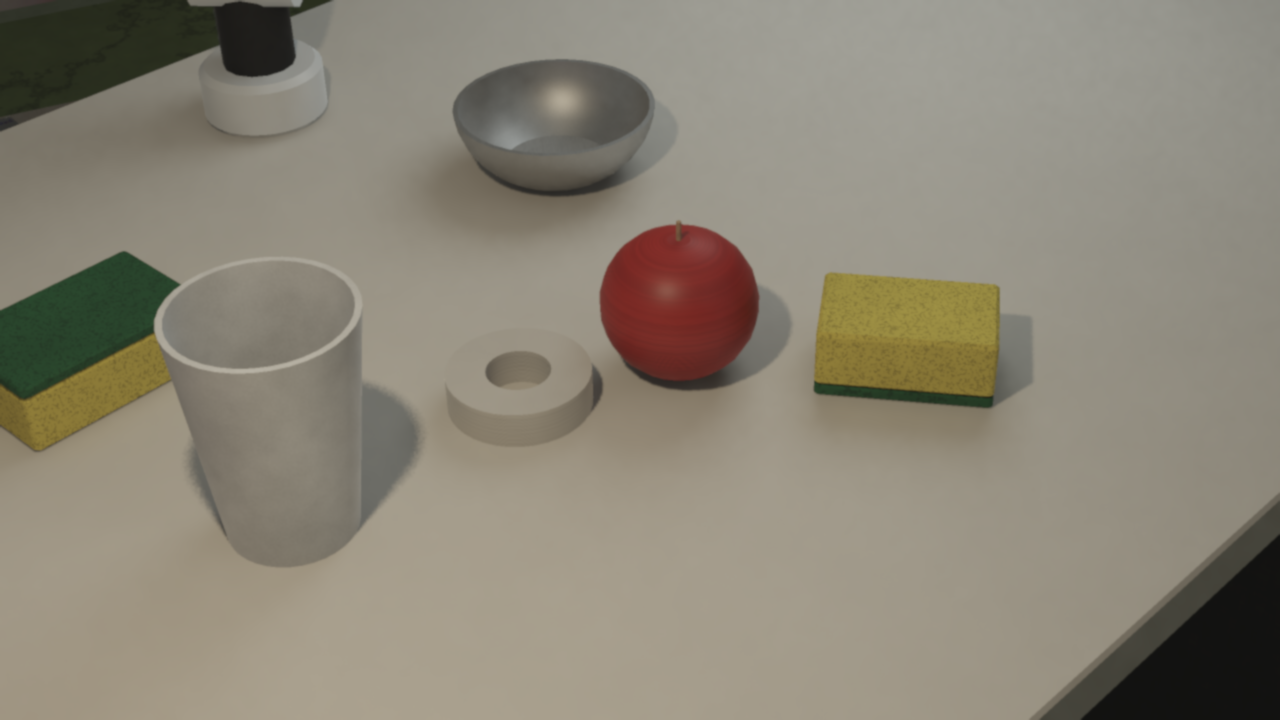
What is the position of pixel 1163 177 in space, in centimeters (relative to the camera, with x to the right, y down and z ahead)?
(30.1, -10.5, 107.0)

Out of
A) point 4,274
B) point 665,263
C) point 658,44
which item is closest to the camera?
point 665,263

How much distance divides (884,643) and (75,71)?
2.623m

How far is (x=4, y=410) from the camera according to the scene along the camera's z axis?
0.885 m

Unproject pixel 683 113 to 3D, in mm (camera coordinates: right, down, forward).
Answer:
(27, -151, 1142)

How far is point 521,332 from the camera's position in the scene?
92.3 centimetres

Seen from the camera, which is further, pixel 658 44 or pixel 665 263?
pixel 658 44

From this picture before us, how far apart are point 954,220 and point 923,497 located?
0.794 feet

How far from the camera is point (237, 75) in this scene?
1118 mm

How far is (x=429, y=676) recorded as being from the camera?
29.89 inches

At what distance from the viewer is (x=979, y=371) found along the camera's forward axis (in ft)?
2.902

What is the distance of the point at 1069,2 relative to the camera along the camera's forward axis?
4.132 ft

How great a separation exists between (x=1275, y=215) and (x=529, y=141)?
42.9 cm

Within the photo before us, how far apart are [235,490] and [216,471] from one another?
11 millimetres

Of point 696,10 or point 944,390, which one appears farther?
point 696,10

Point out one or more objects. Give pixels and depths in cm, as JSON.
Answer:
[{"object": "cup", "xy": [275, 415], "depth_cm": 75.4}]

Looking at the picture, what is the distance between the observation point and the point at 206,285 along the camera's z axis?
31.34 inches

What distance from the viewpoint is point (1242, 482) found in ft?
2.787
